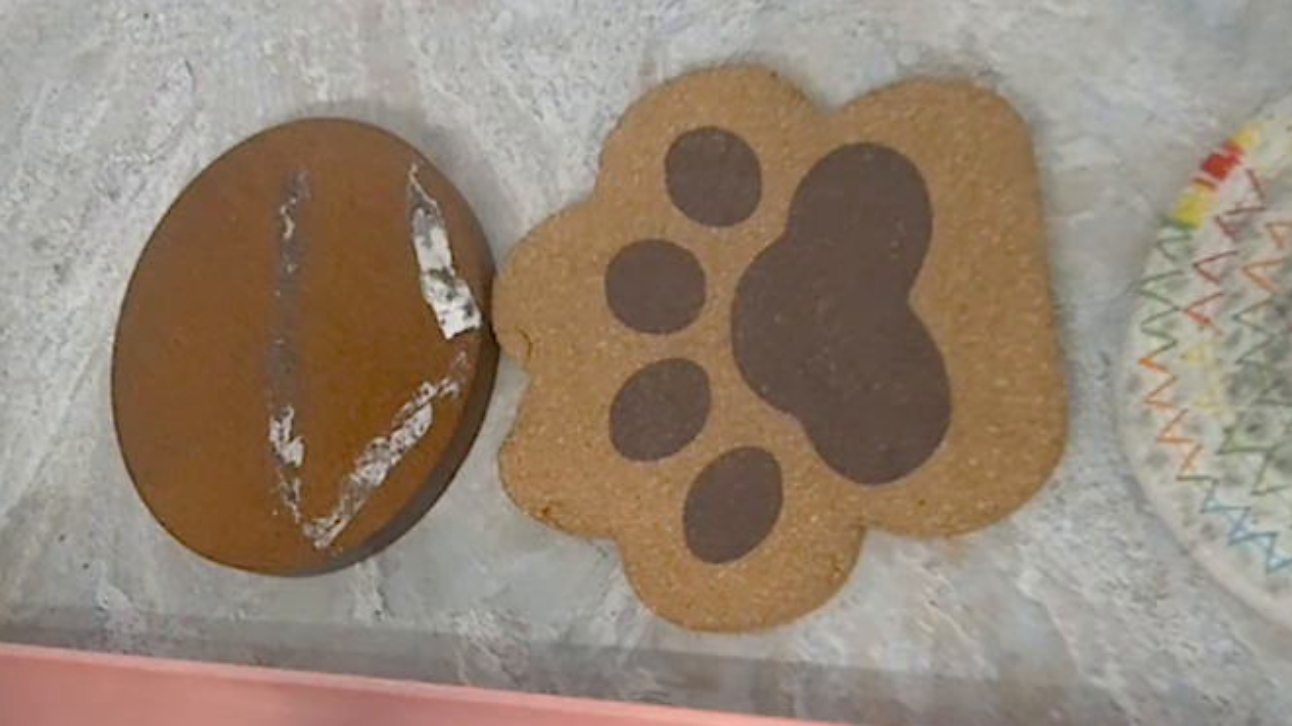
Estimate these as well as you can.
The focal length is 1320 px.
Before the grasp: does the cork paw coaster at pixel (782,339) fit within a 50 mm grip aperture? (yes/no) -> no
At what distance from the camera does the cork paw coaster at pixel (782,339) appear? Use millimeters. Roughly is fine. Leave out the unit. -> 287
